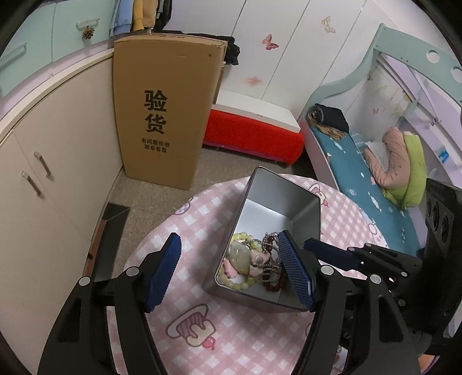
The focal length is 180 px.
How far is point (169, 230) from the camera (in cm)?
20.2
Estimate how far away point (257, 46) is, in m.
0.948
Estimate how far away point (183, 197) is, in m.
1.063
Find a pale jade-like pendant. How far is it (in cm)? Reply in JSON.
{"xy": [238, 258], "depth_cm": 19.4}
